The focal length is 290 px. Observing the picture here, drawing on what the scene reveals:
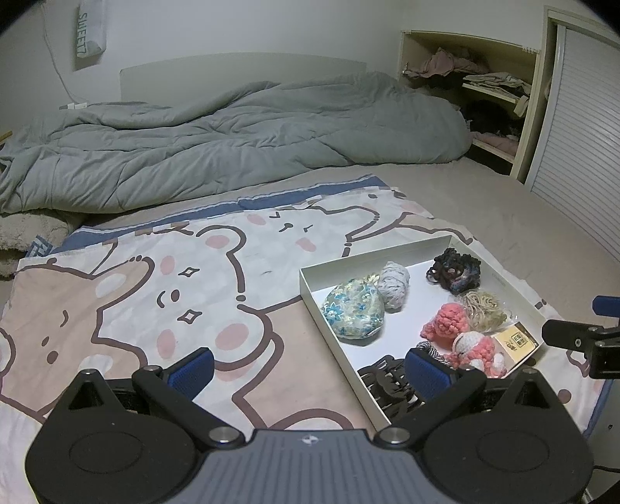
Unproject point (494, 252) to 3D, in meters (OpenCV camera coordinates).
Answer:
(0.443, -0.074, 0.593)

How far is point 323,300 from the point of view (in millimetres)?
429

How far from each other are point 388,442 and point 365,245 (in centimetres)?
51.0

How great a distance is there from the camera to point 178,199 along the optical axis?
687mm

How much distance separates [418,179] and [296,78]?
75.9 cm

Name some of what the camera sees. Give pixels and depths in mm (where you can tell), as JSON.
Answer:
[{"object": "floral pouch", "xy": [355, 312], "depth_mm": 379}, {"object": "white shallow box", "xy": [310, 287]}, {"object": "cartoon bear cloth", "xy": [154, 294], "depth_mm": 421}]

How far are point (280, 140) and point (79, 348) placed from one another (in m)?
0.745

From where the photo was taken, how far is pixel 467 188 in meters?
0.857

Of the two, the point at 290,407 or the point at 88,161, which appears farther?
the point at 88,161

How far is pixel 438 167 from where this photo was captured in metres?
0.977

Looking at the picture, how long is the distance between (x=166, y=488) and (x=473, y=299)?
1.465 ft

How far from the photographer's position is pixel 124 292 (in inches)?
16.56

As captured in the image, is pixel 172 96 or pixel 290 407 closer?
pixel 290 407

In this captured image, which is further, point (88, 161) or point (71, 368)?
point (88, 161)

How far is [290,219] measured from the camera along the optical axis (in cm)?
60.3

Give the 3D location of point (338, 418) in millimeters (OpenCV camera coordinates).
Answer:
(31, 149, 297)

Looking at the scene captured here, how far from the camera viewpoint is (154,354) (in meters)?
0.342

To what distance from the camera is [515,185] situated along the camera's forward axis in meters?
0.898
